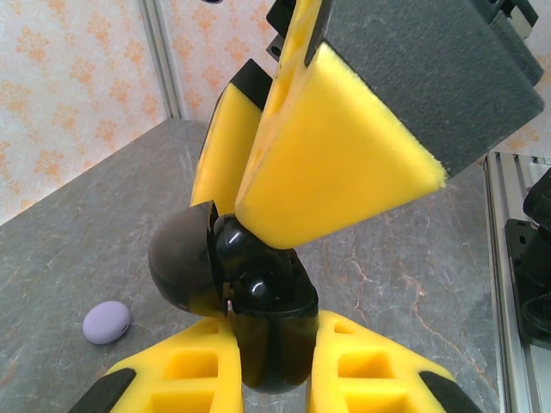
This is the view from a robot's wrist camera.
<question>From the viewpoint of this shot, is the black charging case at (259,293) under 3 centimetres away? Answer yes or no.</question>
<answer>No</answer>
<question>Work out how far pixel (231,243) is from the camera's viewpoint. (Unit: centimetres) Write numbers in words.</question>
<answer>Seven centimetres</answer>
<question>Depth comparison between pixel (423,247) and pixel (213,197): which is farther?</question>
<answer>Pixel (423,247)</answer>
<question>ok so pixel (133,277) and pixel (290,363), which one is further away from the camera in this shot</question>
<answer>Pixel (133,277)</answer>
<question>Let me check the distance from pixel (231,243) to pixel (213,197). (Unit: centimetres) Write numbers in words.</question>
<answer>Seven centimetres</answer>
